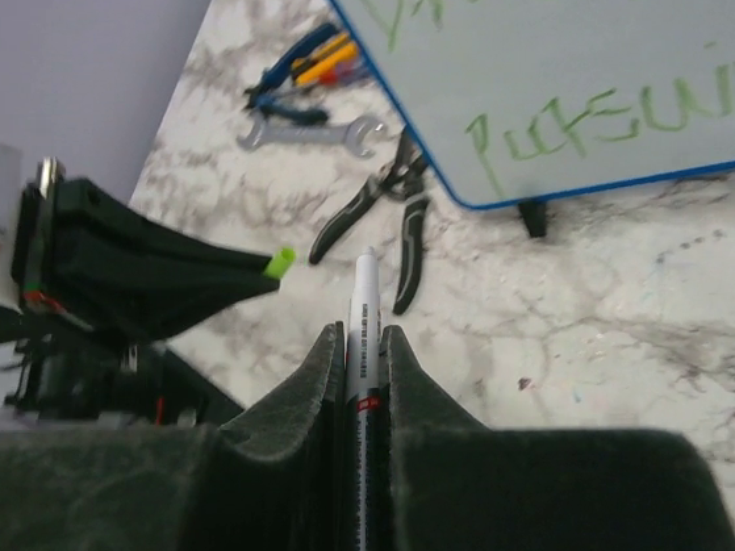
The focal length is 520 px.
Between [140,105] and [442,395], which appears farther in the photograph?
[140,105]

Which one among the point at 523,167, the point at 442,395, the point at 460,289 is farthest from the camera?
the point at 460,289

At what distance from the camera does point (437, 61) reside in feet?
0.968

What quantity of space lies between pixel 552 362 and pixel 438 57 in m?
0.210

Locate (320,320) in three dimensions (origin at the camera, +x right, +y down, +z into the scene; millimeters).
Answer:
(-44, 42, 486)

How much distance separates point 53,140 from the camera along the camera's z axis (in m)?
0.718

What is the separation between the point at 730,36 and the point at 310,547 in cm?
28.3

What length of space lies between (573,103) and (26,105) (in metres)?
0.705

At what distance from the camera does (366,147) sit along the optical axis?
497 mm

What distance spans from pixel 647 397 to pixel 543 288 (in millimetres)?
97

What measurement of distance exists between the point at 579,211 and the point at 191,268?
0.259 metres

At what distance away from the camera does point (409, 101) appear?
0.326 metres

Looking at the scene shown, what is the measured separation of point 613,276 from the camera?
333mm

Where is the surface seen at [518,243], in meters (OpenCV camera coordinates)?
(0.113, -0.024, 0.379)

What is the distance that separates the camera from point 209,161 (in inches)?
26.15

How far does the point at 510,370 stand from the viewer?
1.189 ft

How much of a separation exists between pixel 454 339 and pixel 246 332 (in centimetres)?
24.4

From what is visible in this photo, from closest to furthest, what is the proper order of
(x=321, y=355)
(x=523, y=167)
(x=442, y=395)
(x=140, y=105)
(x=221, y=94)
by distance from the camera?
(x=442, y=395), (x=321, y=355), (x=523, y=167), (x=221, y=94), (x=140, y=105)

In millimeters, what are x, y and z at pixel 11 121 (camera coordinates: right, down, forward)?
(-462, -200, 681)

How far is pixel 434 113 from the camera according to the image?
1.074ft

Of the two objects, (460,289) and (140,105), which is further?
(140,105)

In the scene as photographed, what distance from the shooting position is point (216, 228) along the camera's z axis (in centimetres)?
62.2

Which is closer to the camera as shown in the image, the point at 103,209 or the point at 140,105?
the point at 103,209
